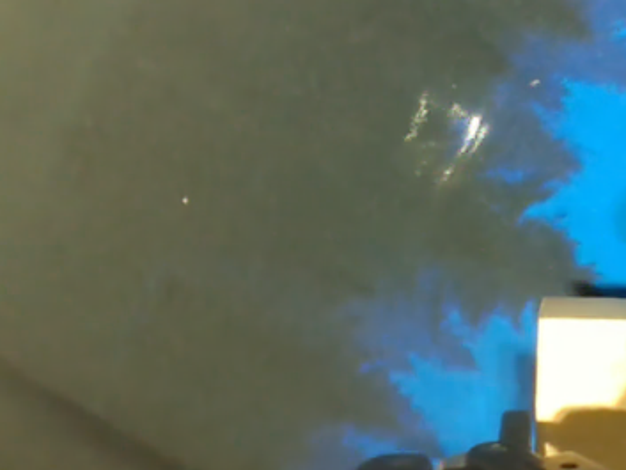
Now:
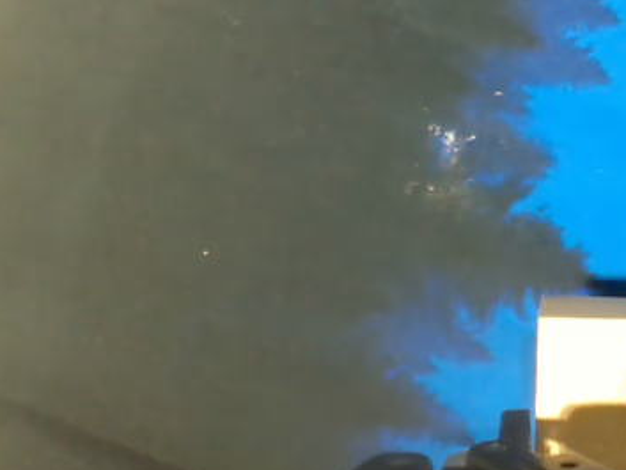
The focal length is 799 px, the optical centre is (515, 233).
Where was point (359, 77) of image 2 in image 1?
[385, 38]
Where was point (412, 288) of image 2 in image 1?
[404, 277]
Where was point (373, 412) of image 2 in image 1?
[339, 404]
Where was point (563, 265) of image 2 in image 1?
[571, 280]
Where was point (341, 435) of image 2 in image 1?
[300, 423]
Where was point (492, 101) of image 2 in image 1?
[526, 90]
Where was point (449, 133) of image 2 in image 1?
[474, 117]
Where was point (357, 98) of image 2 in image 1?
[379, 61]
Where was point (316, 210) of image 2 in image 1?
[313, 175]
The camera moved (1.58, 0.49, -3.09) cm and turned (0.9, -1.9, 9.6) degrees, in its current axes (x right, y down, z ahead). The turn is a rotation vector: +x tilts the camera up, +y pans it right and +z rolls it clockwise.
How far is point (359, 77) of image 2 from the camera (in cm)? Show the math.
Match in image 1: (385, 38)
Lens distortion: small
Without the rotation = (385, 38) rotated by (-0.9, 1.9, -9.6) degrees = (383, 74)
Disparity in x = 383 - 359 = 24 px
Pixels from centre = 383 - 515 = -132 px
Depth = (focal length * move right - pixels from centre * move ahead) / disparity = (799 * 1.58 - (-132) * (-3.09)) / 24 = (1262.42 - 407.88) / 24 = 854.54 / 24 = 35.6 cm
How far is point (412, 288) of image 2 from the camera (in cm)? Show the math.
Match in image 1: (404, 277)
Lens distortion: small
Without the rotation = (404, 277) rotated by (-0.9, 1.9, -9.6) degrees = (441, 305)
Disparity in x = 441 - 412 = 29 px
Pixels from centre = 441 - 515 = -74 px
Depth = (focal length * move right - pixels from centre * move ahead) / disparity = (799 * 1.58 - (-74) * (-3.09)) / 29 = (1262.42 - 228.66) / 29 = 1033.76 / 29 = 35.6 cm
